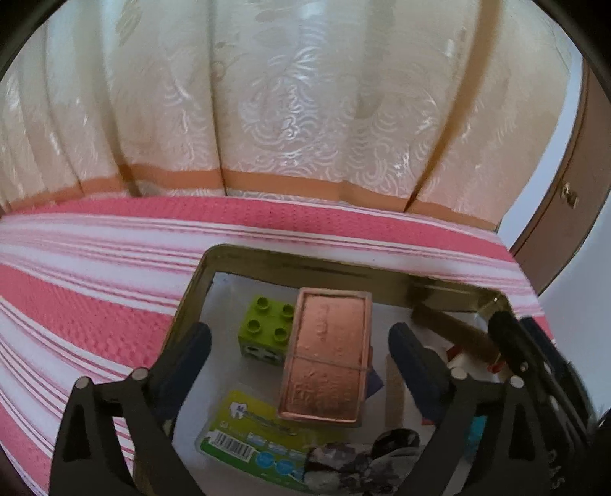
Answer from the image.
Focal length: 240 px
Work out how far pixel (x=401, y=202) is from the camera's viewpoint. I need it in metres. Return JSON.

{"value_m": 0.316}

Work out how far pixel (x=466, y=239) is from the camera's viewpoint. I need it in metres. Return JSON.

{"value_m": 0.324}

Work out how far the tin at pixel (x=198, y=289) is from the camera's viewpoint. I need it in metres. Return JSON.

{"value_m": 0.149}

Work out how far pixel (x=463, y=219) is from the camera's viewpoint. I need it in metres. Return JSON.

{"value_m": 0.345}

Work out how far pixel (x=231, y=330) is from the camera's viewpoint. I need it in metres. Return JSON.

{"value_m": 0.162}

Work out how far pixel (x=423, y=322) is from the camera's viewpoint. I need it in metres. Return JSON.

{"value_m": 0.178}

